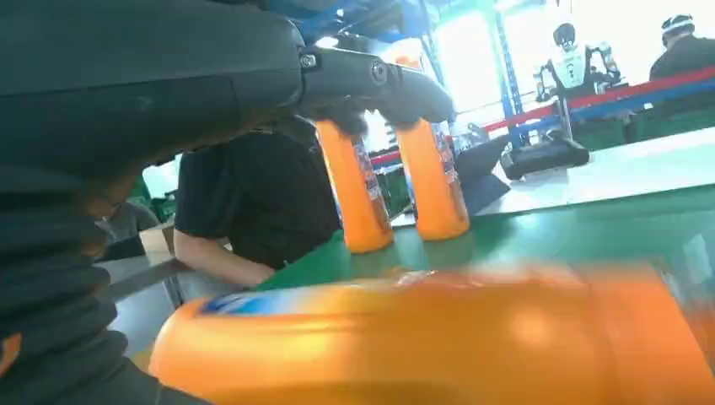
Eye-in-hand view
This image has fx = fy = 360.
If I'm looking through this camera, how far away is the point at (483,153)? No need to be exact.
The point at (483,153) sits about 72 cm away.

At what distance from the camera does the point at (620,262) appear? No need to be exact.
Looks like 32 cm.

Tell me the distance from the viewpoint to the point at (361,160). No need to be exact.
I'd say 61 cm.

Compute the depth of the point at (431,132) in camera coordinates. No need to be exact.
Its depth is about 53 cm.

